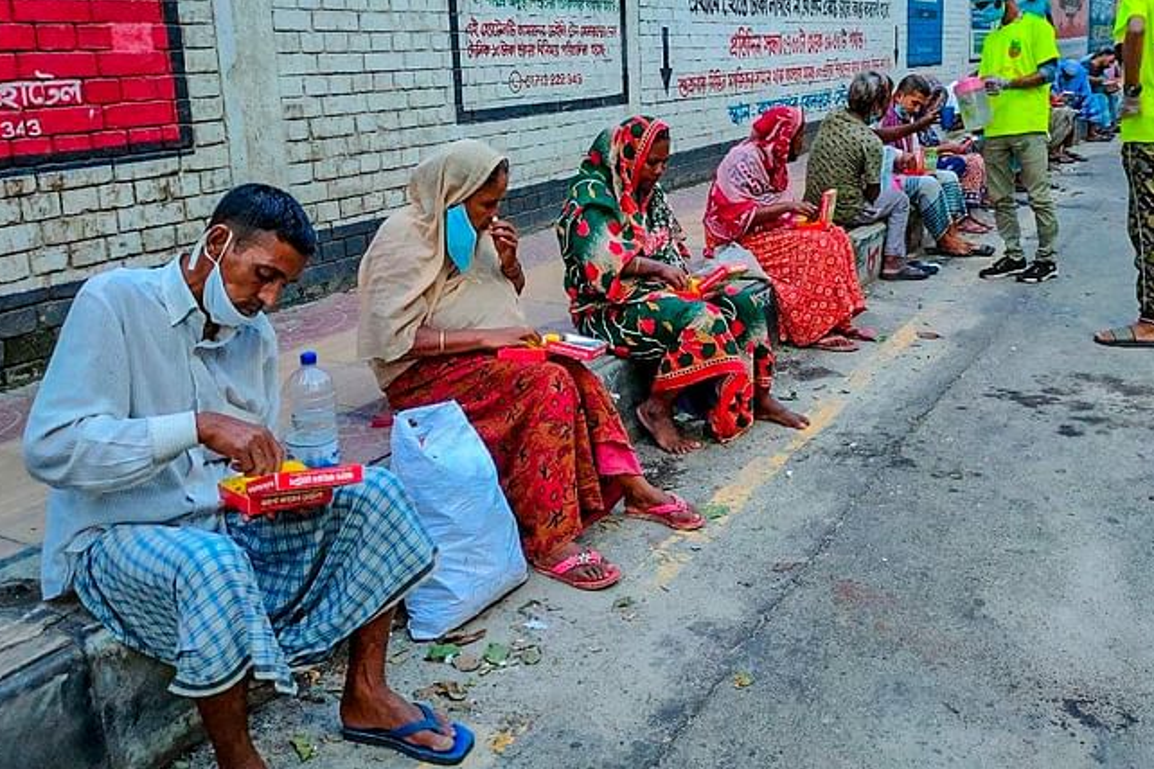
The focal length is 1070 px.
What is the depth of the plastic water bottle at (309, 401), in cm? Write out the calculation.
Opposite edges: (303, 351), (315, 466)
Physical size ~ 36.6 cm
Size in the image = sqrt((315 - 303)**2 + (466 - 351)**2) = 116 px
Depth = focal length * physical size / size in the image = 1070 * 36.6 / 116 = 337.6 cm
